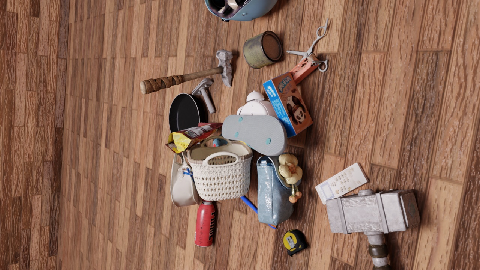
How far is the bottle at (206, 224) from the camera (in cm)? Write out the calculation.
Opposite edges: (207, 201), (203, 247)
True size across the line of sight ≈ 15.9 cm
Apparent size = sqrt((207 - 203)^2 + (247 - 201)^2) = 46 px
Focal length ≈ 340 px
Depth = focal length * true size / apparent size = 340 * 15.9 / 46 = 117.5 cm
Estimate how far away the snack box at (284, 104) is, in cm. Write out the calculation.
Opposite edges: (274, 77), (300, 132)
True size across the line of sight ≈ 15.4 cm
Apparent size = sqrt((300 - 274)^2 + (132 - 77)^2) = 61 px
Depth = focal length * true size / apparent size = 340 * 15.4 / 61 = 85.8 cm
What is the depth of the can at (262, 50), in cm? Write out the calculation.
Opposite edges: (244, 58), (280, 42)
True size across the line of sight ≈ 11.2 cm
Apparent size = sqrt((280 - 244)^2 + (58 - 42)^2) = 39 px
Depth = focal length * true size / apparent size = 340 * 11.2 / 39 = 97.6 cm
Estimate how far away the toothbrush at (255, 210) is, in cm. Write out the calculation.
Opposite edges: (241, 196), (276, 228)
True size across the line of sight ≈ 14.4 cm
Apparent size = sqrt((276 - 241)^2 + (228 - 196)^2) = 47 px
Depth = focal length * true size / apparent size = 340 * 14.4 / 47 = 104.2 cm
